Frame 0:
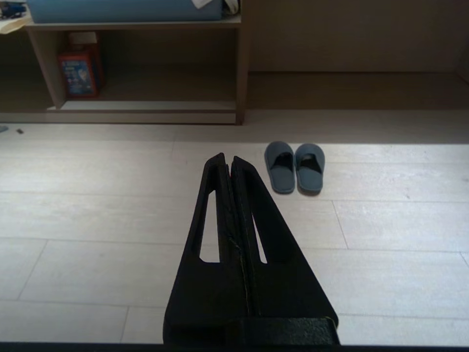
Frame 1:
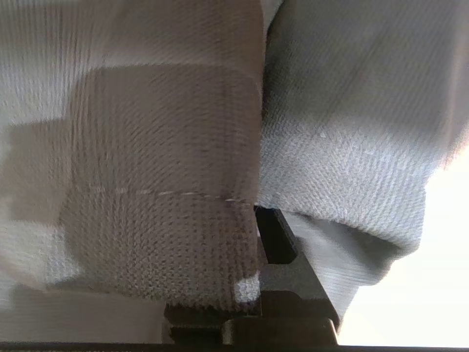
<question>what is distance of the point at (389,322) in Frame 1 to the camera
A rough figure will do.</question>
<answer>About 220 millimeters.</answer>
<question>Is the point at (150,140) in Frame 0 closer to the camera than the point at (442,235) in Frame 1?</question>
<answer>Nope.</answer>
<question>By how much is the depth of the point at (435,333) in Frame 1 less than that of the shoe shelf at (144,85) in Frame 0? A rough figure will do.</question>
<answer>1272 millimeters.</answer>
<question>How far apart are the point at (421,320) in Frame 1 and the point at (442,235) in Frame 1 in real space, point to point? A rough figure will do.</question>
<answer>About 61 millimeters.</answer>
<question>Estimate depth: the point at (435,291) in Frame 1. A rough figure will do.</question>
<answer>About 215 millimeters.</answer>
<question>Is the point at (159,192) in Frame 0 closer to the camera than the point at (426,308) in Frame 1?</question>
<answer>Nope.</answer>
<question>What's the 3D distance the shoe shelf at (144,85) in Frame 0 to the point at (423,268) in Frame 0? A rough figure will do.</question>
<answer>About 1318 millimeters.</answer>
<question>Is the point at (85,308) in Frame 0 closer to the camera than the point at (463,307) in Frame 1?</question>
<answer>Nope.</answer>
